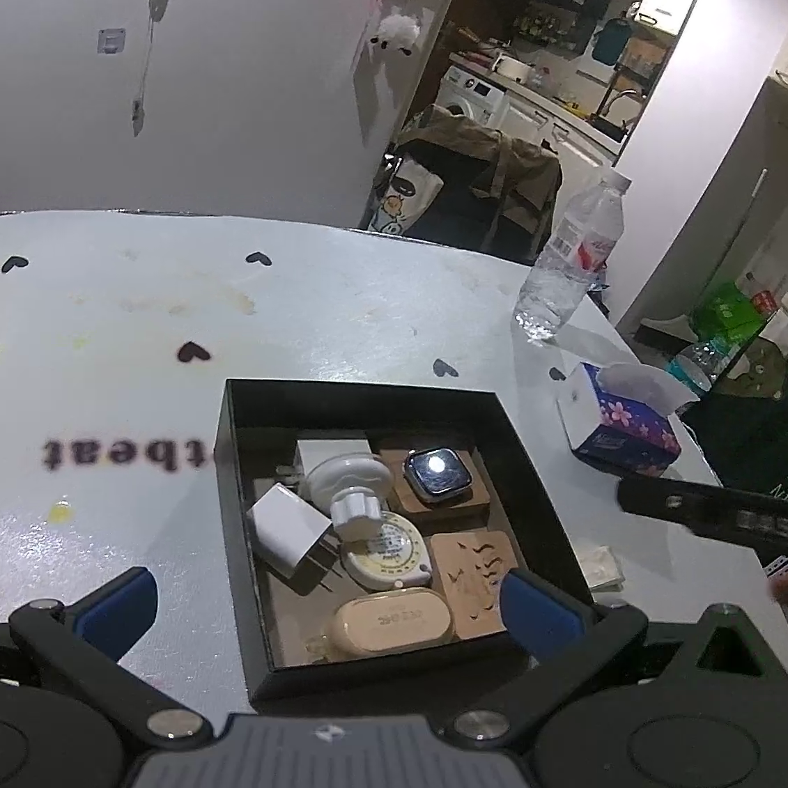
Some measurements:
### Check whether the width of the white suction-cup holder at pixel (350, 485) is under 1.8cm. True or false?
False

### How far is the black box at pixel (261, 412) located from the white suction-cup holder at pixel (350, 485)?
7.5cm

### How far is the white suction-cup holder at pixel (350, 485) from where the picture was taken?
30.9cm

